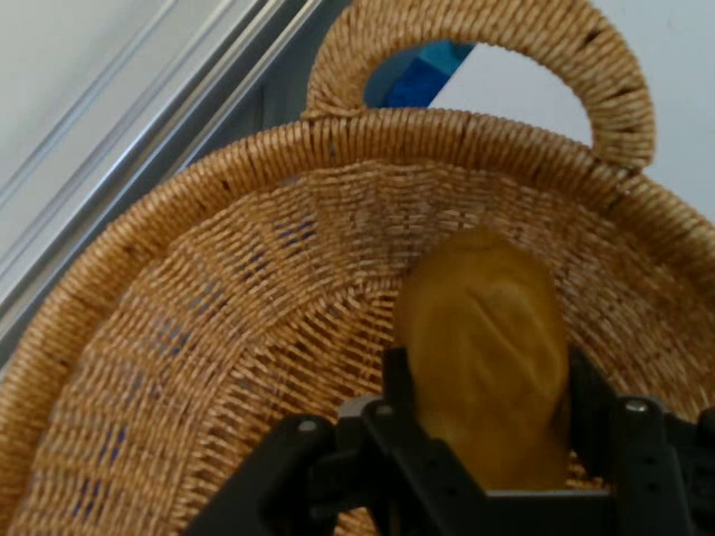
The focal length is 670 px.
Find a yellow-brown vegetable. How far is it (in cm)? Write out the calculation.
Pixel: (486, 347)
Edge pixels: (408, 361), (568, 357)
Apparent size = sqrt((568 - 408)^2 + (361 - 357)^2) = 160 px
True size ≈ 3.8 cm
Depth = focal length * true size / apparent size = 670 * 3.8 / 160 = 15.9 cm
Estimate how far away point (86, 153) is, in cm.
36.3
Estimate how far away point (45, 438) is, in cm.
24.3
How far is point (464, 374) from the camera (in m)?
0.161
